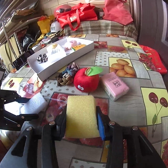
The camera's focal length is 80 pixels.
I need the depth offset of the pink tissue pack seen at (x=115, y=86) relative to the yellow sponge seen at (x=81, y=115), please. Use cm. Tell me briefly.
Roughly 8.9cm.

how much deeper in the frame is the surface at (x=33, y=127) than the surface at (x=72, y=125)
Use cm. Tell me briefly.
Looks like 7.0cm.

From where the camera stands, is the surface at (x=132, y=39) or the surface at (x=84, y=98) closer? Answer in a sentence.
The surface at (x=84, y=98) is the nearer one.

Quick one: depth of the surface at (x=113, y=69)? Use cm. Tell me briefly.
Maybe 26.8cm.

